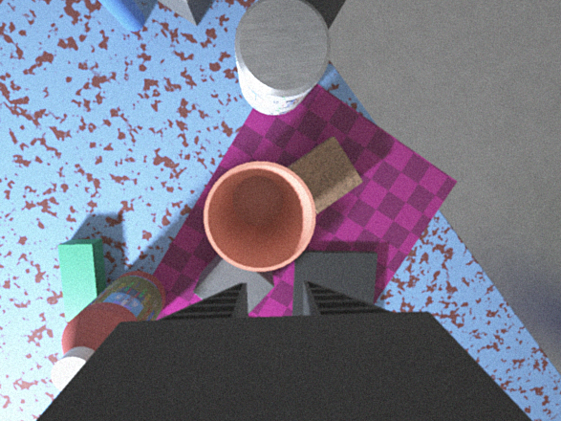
Is it more than 64 centimetres from the camera to the block seen at (231,276)?
Answer: no
Tell me the distance from the viewpoint to the tile seen at (335,274). No need to be exact.
Answer: 38 centimetres
How far into the scene is the point at (522,23), counting from the camera? No need to be exact.
Answer: 118 centimetres
Camera-to-bottle seen at (103,316) range? No need to be exact.
Answer: 27 centimetres
What's the range from the camera to the point at (266,33)? No need to be exact.
Answer: 23 centimetres
Based on this photo, what's the distance between the cup seen at (259,216) and the tile seen at (335,274)? No need to be exact.
Answer: 11 centimetres
From the can seen at (280,52), how far is the cylinder seen at (117,2)? No need to be exact.
Answer: 16 centimetres
which is deeper the point at (439,139) or the cup seen at (259,216)
Answer: the point at (439,139)
